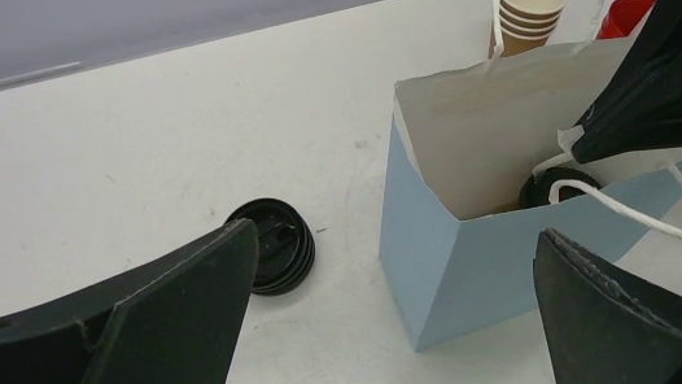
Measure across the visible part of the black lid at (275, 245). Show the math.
True span ≈ 9.5 cm
Endpoints: (259, 199), (291, 289)
Span in pixels = √((291 − 259)² + (289 − 199)²) = 96 px
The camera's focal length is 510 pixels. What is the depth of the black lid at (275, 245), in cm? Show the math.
Distance = focal length × true span ÷ span in pixels = 510 × 9.5 ÷ 96 = 50.5 cm
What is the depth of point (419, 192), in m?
0.318
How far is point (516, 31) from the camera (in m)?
0.646
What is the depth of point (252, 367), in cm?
48.0
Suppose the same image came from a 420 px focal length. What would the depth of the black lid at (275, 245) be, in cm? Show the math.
Distance = focal length × true span ÷ span in pixels = 420 × 9.5 ÷ 96 = 41.6 cm
